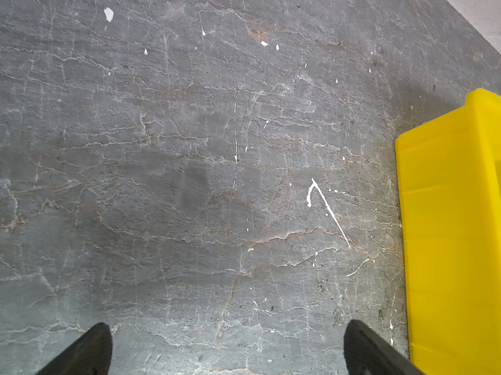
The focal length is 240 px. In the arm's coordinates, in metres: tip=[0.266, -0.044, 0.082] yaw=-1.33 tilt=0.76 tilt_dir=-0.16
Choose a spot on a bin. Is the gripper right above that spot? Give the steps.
Bin: pixel (484, 163)
Where the gripper would land: (187, 311)
Gap right in the image ≈ 0.212 m
Gap up in the image ≈ 0.100 m
Image right, in the arm's axes = (cos(yaw), sin(yaw)) = (cos(-1.33), sin(-1.33)) = (0.238, -0.971)
Image up, in the arm's axes = (-sin(yaw), cos(yaw)) = (0.971, 0.238)
Move = gap right × image right + gap up × image up = 0.212 × (0.238, -0.971) + 0.100 × (0.971, 0.238) = (0.148, -0.182) m
Goal = tip + move = (0.266, -0.044) + (0.148, -0.182) = (0.414, -0.226) m
Length of the move = √(0.148² + (-0.182)²) = 0.235 m
Lined up (within 0.02 m)? 0.235 ≥ 0.02, so no
